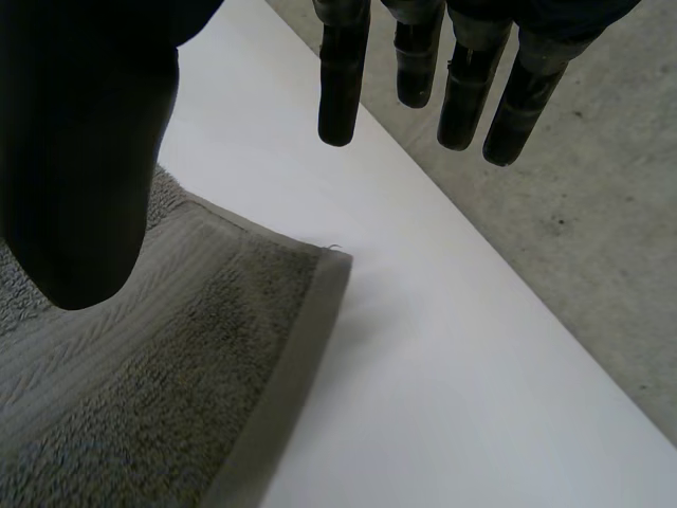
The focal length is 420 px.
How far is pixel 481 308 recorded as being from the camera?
379 millimetres

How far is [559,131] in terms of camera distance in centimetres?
46.1

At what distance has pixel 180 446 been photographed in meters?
0.144

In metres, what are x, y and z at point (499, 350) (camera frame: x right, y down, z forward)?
(0.136, 0.083, 0.342)

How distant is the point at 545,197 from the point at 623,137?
9.4 centimetres

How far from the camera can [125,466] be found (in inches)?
5.20

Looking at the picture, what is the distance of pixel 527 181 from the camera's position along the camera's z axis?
1.602ft

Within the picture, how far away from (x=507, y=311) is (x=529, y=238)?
0.129m

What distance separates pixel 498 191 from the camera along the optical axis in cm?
50.9

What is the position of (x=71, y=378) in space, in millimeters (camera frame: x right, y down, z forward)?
(-89, 43, 139)

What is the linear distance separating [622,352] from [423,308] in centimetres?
28.7

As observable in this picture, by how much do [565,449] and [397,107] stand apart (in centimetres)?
44.9

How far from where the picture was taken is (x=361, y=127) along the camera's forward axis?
534mm

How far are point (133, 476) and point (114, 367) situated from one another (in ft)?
0.124

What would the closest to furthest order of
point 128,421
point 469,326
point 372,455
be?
1. point 128,421
2. point 372,455
3. point 469,326

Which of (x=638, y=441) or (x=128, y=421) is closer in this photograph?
(x=128, y=421)

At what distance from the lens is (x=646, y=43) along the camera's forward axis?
1.329 feet

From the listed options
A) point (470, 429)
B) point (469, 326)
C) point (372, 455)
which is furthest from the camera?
point (469, 326)

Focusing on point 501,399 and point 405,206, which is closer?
point 501,399

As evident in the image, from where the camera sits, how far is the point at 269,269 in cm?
22.0

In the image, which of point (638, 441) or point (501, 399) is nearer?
point (501, 399)

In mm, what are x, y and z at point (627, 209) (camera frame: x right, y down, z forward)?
(306, -43, 431)

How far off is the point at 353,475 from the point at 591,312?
397mm
